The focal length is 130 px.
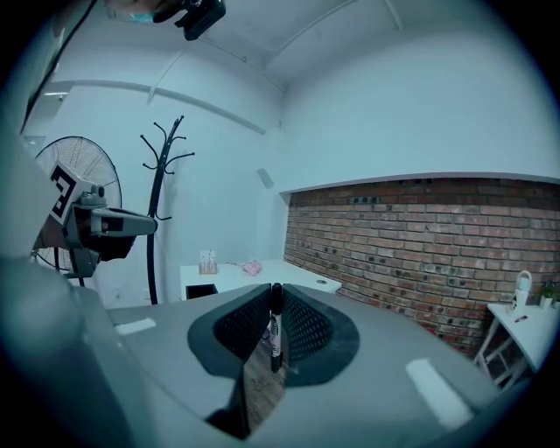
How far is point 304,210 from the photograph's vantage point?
120.3 cm

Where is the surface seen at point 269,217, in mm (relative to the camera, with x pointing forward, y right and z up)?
(1242, -94, 37)

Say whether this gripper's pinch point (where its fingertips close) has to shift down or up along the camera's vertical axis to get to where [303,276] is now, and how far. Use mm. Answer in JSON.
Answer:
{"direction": "down", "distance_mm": 290}

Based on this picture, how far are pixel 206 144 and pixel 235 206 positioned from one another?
1.987 feet

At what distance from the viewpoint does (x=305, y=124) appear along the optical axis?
3.449 ft

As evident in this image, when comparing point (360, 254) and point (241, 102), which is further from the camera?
point (241, 102)

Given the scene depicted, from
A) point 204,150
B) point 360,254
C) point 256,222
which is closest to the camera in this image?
point 360,254

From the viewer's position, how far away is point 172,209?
0.862 meters

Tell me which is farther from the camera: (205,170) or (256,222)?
(256,222)

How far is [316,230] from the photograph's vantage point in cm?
108.2

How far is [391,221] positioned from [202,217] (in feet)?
4.446

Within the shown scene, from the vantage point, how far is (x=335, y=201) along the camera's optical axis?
3.178ft

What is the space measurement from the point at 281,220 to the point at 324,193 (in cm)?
48.4

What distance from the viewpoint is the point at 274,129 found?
1.229 m

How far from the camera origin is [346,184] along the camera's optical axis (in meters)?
0.830

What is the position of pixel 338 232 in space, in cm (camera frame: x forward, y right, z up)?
(93.2, 43.9, -8.1)

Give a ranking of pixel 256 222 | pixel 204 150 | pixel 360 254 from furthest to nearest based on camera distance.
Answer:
pixel 256 222
pixel 204 150
pixel 360 254

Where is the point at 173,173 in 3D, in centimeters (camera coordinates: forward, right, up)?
(78.1, -76.4, 34.7)

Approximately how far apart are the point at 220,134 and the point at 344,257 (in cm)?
146.8

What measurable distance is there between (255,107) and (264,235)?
1369 millimetres

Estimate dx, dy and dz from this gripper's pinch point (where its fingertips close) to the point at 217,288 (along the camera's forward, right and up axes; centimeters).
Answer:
(41.5, -26.7, -24.5)

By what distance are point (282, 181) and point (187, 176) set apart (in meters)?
0.834

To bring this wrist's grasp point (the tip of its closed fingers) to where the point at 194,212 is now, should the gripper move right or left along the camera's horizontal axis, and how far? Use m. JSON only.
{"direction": "left", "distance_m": 0.675}

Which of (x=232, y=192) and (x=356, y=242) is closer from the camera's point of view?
(x=356, y=242)

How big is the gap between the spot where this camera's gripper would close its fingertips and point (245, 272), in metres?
0.720

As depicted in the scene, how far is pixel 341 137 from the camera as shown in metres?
0.791

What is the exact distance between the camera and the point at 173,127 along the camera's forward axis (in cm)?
63.3
